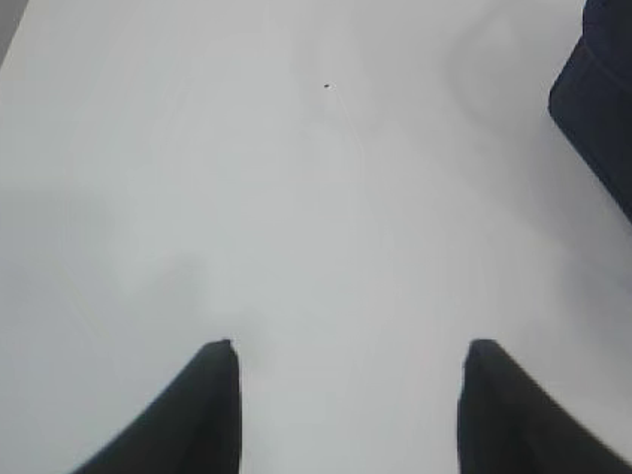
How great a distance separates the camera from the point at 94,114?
1.672ft

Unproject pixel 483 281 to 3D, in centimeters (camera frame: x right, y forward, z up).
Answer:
(10.1, 44.3, -2.7)

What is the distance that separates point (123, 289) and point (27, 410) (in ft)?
0.27

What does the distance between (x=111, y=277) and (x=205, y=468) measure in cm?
35.5

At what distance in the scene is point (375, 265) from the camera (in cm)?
44.7

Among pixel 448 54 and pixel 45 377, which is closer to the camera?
pixel 45 377

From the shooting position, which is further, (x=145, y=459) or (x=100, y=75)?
(x=100, y=75)

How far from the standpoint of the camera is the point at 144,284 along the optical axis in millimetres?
432

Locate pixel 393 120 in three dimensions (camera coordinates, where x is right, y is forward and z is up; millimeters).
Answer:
(56, 520, 83)

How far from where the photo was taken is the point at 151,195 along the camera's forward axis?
0.47 meters

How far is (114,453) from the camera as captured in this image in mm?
86

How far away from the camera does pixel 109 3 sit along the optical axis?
0.58 meters

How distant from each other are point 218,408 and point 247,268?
34.1cm

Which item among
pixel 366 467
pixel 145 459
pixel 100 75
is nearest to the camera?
pixel 145 459

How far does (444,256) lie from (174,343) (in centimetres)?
16.9

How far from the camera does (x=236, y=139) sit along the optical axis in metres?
0.50

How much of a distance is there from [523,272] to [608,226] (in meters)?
0.07

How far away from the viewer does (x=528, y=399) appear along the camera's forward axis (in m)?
0.10

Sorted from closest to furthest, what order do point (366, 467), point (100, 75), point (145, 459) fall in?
point (145, 459) → point (366, 467) → point (100, 75)

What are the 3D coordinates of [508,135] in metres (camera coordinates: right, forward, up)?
(0.137, 0.516, 0.072)

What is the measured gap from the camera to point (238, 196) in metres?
0.47

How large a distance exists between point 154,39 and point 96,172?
5.35 inches
